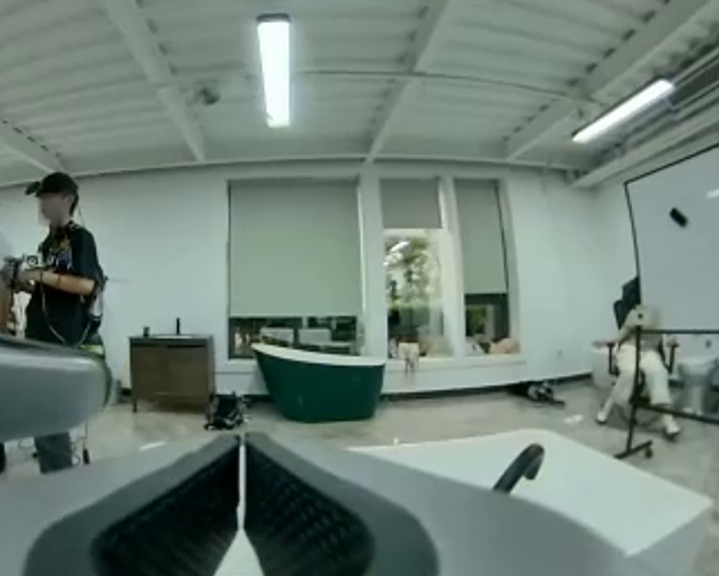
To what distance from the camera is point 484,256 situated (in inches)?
169.35

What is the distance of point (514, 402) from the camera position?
368.1 cm

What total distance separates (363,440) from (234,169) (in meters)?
3.108

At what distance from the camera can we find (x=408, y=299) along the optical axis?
411.3 cm

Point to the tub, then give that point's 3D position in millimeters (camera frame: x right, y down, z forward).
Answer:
(319, 388), at (-328, 892, 2962)

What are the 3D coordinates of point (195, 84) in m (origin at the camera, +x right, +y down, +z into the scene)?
(-1.119, -1.523, 2.027)

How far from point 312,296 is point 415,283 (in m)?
1.226

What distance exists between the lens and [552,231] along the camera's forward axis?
4.382m

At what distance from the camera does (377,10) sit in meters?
1.873

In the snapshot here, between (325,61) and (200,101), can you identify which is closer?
(200,101)

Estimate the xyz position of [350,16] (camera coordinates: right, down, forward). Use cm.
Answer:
(5.5, -177.2, 190.1)

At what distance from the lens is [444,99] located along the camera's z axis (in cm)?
306.7

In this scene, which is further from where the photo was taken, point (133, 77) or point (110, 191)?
point (110, 191)

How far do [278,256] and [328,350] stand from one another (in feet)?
4.003

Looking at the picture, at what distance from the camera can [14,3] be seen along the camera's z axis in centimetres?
88.4

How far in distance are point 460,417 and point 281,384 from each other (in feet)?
5.643

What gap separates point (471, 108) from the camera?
10.681ft
